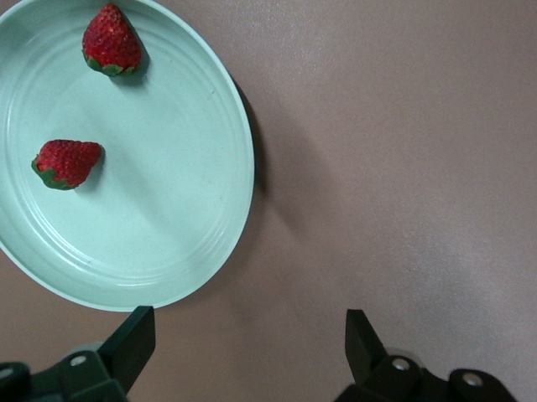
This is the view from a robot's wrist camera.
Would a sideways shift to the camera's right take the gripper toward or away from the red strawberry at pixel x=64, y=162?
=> away from
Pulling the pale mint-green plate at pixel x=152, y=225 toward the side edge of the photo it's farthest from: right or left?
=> right
